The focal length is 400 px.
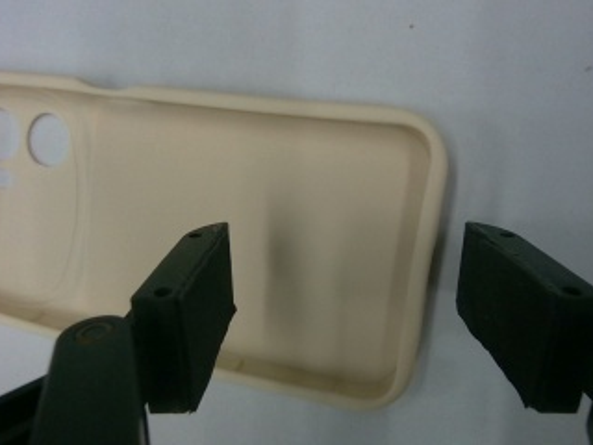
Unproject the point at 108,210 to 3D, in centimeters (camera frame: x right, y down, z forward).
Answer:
(-6.5, -0.4, 14.1)

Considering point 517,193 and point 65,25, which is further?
point 65,25

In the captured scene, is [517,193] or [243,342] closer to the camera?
[517,193]

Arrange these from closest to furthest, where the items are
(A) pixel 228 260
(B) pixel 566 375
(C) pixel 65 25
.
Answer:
(B) pixel 566 375, (A) pixel 228 260, (C) pixel 65 25

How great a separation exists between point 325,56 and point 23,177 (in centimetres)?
11.7

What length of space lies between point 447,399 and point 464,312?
3.8 cm

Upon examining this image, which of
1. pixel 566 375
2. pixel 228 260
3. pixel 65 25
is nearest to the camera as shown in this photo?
pixel 566 375

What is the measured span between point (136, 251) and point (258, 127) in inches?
2.35

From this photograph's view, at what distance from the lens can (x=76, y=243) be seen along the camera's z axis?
145 millimetres

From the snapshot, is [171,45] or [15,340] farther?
[15,340]

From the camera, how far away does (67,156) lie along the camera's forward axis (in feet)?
0.47

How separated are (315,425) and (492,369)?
0.184ft

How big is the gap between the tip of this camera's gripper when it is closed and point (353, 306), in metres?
0.02

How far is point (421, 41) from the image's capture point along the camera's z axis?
0.11 metres

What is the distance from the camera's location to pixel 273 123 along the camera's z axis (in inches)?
4.86

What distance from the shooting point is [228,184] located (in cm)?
12.8

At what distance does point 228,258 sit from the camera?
0.10 metres

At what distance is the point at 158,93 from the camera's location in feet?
0.43

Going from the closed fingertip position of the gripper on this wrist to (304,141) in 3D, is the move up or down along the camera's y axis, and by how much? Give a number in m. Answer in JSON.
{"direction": "up", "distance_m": 0.032}

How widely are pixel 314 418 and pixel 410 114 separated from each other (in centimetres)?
9.7

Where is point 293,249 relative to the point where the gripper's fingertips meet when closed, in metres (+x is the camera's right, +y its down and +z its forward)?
(-0.015, 0.000, 0.011)

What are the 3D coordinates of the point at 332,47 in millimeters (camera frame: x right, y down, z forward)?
(11, -51, 117)

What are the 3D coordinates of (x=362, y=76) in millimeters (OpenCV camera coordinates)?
(19, -42, 116)

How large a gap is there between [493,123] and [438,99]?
0.02 m

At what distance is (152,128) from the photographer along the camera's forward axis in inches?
5.29

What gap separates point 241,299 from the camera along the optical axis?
0.426 ft

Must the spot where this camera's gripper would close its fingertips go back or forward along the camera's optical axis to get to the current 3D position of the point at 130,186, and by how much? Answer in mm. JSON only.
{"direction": "forward", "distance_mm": 25}
